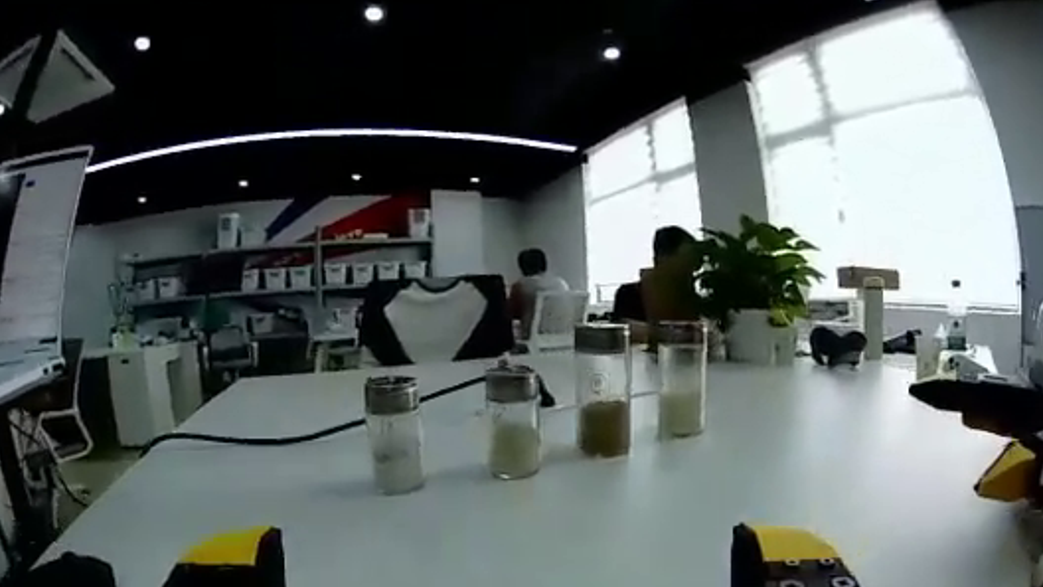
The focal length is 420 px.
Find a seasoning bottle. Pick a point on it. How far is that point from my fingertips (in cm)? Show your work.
Where the fingertips would meet: pixel (503, 509), depth ≈ 12.4 cm
Seasoning bottle: pixel (394, 425), depth ≈ 30.0 cm
Ahead = object depth - fingertip depth = 30.0 - 12.4 = 17.6 cm
Right of the fingertips ≈ -8.6 cm
Down from the fingertips ≈ 0.7 cm
Total distance = √(ahead² + right² + down²) = √(17.6² + (-8.6)² + 0.7²) = 19.6 cm
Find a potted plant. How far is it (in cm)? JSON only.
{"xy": [755, 277], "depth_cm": 85.5}
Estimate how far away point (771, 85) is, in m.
2.019
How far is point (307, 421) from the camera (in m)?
0.511
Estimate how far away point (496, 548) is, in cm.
22.9
